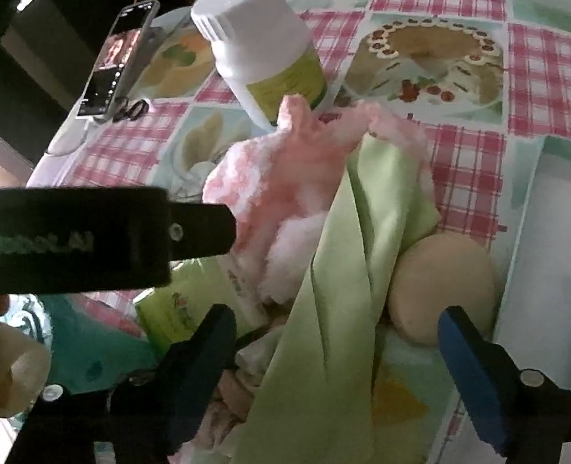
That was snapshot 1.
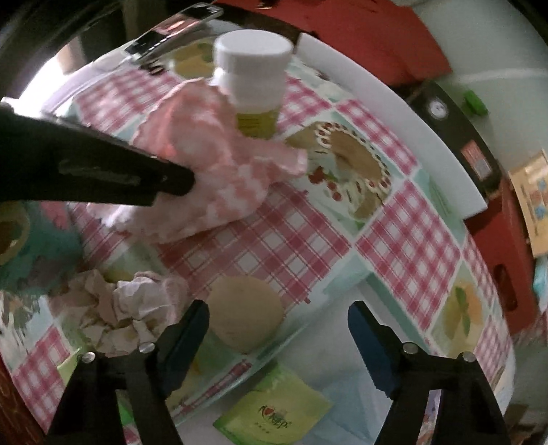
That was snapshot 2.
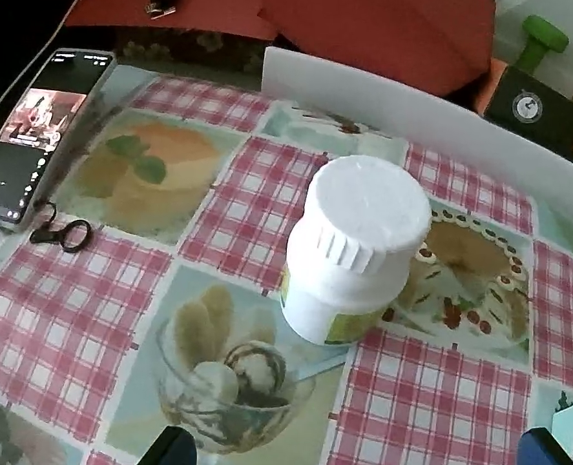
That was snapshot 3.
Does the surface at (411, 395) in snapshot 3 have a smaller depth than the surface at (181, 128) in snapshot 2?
No
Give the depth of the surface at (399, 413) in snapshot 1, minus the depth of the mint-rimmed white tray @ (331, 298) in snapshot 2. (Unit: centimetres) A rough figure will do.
-3 centimetres
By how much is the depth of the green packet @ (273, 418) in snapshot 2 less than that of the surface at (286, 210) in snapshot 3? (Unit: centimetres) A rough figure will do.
18 centimetres
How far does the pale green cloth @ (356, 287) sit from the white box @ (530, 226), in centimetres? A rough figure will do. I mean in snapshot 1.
9 centimetres
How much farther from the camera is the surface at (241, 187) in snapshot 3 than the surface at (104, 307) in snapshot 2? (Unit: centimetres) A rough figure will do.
18 centimetres
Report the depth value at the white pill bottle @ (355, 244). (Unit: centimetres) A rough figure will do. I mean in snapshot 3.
14 centimetres
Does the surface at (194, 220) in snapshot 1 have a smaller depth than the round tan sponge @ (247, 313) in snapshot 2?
Yes
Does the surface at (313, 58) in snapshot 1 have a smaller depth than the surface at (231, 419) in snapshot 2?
No
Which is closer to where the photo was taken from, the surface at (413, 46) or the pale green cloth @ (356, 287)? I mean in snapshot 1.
The pale green cloth @ (356, 287)
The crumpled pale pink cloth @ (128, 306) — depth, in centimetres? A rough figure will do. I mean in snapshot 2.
11 centimetres
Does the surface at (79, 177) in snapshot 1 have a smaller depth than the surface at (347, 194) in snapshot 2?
No
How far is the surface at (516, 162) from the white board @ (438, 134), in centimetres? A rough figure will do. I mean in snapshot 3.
8 centimetres
